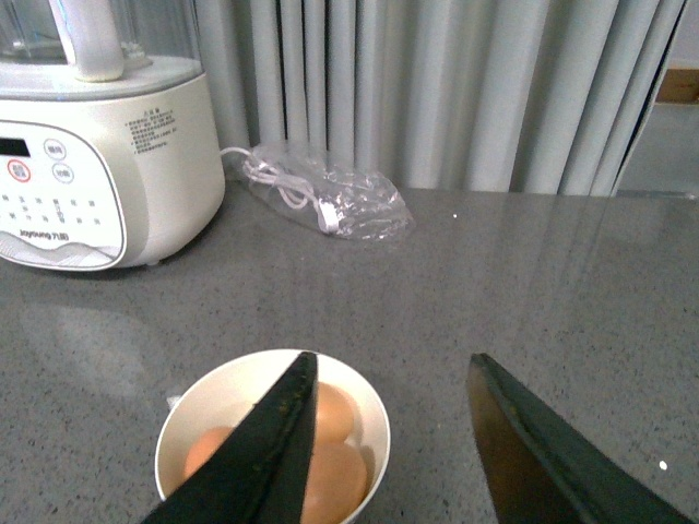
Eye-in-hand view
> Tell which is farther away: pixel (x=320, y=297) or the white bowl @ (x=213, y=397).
Pixel (x=320, y=297)
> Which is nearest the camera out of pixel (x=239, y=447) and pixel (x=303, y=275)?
Pixel (x=239, y=447)
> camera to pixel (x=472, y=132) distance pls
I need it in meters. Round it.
0.61 metres
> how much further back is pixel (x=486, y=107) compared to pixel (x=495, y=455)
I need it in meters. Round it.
0.49 metres
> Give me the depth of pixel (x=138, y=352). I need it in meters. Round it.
0.34 metres
